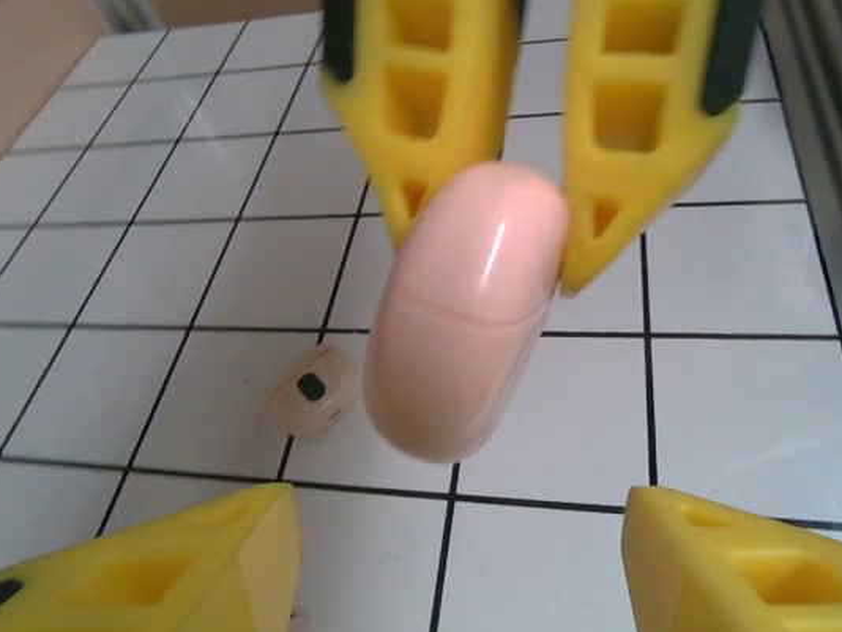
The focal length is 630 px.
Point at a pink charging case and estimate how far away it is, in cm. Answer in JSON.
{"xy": [470, 290], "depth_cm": 7.9}
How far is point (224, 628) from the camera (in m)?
0.067
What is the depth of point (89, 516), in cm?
35.7
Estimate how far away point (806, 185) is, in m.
0.394
